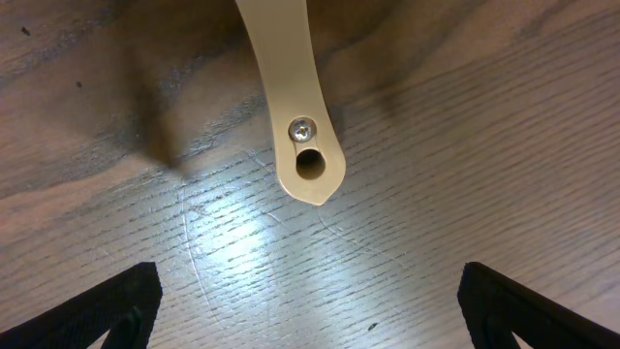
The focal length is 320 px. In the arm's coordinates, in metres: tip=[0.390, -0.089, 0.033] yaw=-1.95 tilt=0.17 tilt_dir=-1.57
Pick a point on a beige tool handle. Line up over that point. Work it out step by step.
Beige tool handle: pixel (311, 165)
Where the gripper would land: (291, 218)
Error right in the picture ≈ 0.006 m
Error up in the picture ≈ 0.028 m
Picture right, in the arm's axes = (cos(yaw), sin(yaw)) = (cos(-1.95), sin(-1.95)) = (-0.370, -0.929)
Picture up, in the arm's axes = (-sin(yaw), cos(yaw)) = (0.929, -0.370)
Move = error right * picture right + error up * picture up = 0.006 * (-0.370, -0.929) + 0.028 * (0.929, -0.370) = (0.024, -0.016) m
New position = tip + move = (0.390, -0.089) + (0.024, -0.016) = (0.414, -0.105) m
Distance to move = sqrt(0.024^2 + (-0.016)^2) = 0.029 m
Lined up to begin with (within 0.02 m)? 0.029 >= 0.02, so no
